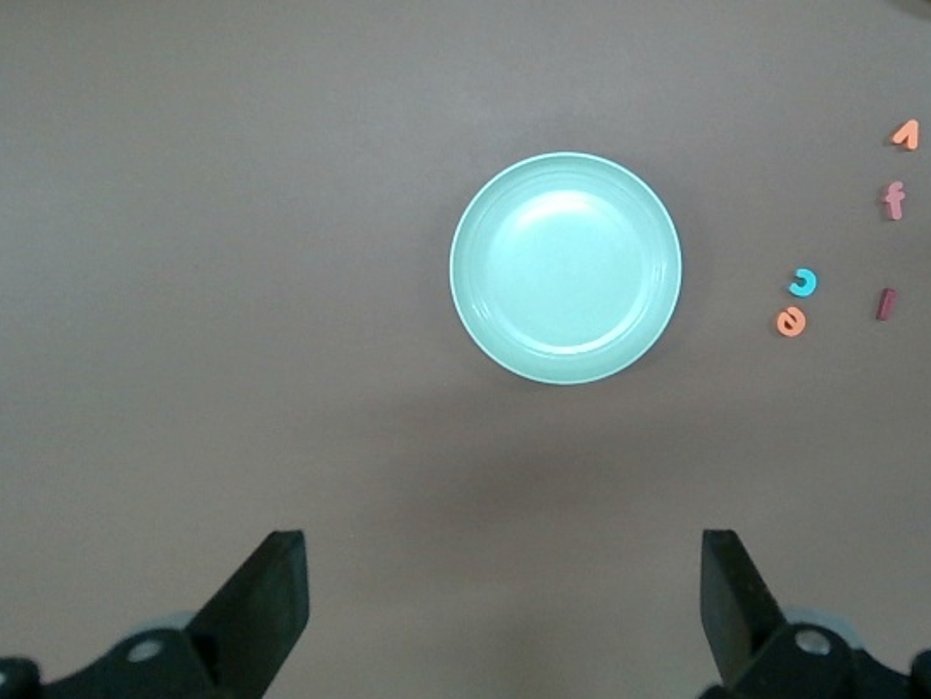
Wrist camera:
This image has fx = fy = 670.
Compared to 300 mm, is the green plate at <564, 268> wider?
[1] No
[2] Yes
[1]
